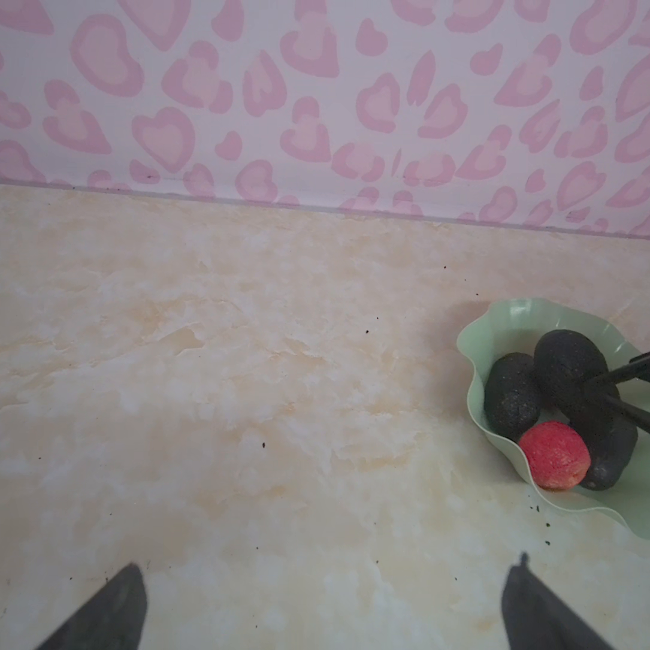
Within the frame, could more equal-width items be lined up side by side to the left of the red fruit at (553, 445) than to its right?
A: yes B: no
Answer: A: yes
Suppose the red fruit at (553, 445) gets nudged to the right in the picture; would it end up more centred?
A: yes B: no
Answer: B: no
